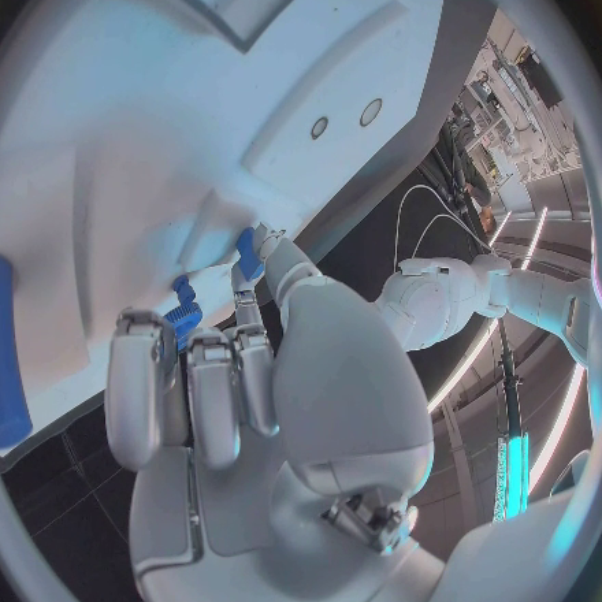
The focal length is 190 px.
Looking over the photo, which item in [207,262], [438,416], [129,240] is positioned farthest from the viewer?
[438,416]

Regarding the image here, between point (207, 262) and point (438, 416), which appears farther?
point (438, 416)

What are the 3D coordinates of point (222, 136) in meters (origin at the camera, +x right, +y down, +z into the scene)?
(-0.033, -0.058, 0.064)

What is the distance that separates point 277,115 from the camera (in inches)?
2.82

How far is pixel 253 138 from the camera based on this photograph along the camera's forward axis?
3.03 inches

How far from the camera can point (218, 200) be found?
8.9 cm

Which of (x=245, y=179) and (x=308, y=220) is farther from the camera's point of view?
(x=308, y=220)

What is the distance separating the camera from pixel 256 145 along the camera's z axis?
0.08 meters

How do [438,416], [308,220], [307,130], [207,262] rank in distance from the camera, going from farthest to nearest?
1. [438,416]
2. [308,220]
3. [207,262]
4. [307,130]

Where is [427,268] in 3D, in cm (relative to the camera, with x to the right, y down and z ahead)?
(16.6, -3.4, 21.0)

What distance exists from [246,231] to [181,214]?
0.175 feet

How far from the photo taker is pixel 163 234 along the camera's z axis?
0.262ft

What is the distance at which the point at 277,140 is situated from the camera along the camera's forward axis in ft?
0.26

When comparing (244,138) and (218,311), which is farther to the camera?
(218,311)

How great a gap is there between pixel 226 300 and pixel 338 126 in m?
0.23

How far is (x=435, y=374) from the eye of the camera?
103.0 cm

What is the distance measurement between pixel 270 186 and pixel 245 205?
0.02 metres

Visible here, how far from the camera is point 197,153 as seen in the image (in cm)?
6.2

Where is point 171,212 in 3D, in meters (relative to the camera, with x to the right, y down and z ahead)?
(-0.064, -0.036, 0.074)

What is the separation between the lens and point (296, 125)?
79 millimetres

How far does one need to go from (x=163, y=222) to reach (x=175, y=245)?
21 millimetres

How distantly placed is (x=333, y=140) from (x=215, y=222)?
0.299ft
